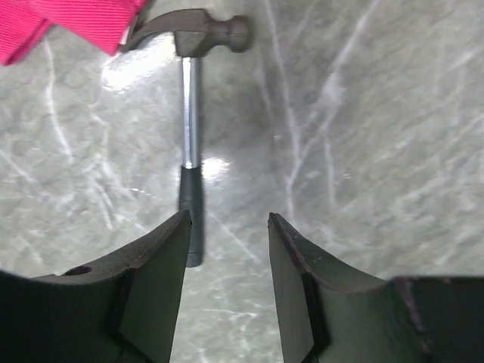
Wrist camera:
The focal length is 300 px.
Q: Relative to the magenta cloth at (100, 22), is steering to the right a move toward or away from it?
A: Away from
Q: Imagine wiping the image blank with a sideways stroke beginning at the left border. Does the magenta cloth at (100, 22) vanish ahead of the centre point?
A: Yes
